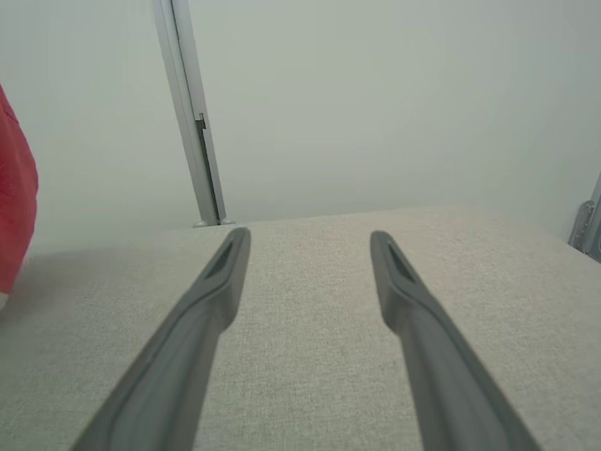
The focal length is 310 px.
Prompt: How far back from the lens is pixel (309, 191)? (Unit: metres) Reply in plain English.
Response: The z-distance from the camera to pixel (309, 191) is 0.751 metres.

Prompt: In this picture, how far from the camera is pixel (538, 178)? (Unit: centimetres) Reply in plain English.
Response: Seen from the camera, pixel (538, 178) lies at a depth of 72.7 centimetres.

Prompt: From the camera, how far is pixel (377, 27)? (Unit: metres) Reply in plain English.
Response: In this image, the depth of pixel (377, 27) is roughly 0.590 metres.

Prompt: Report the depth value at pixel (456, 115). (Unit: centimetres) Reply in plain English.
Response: The z-distance from the camera to pixel (456, 115) is 66.4 centimetres.

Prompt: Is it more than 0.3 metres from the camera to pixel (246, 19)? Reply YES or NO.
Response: YES

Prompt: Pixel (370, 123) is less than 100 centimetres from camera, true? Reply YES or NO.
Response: YES

